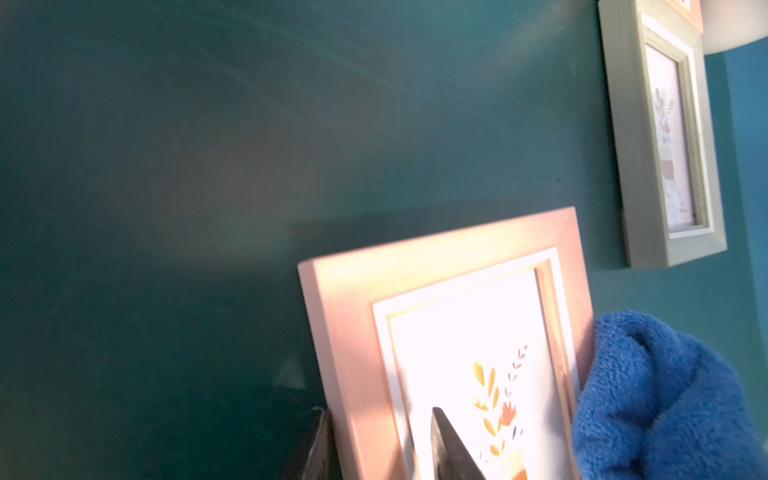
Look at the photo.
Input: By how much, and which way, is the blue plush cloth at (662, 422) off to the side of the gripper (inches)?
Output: Right by 5.0in
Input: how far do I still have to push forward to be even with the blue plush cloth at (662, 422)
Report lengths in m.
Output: 0.012m
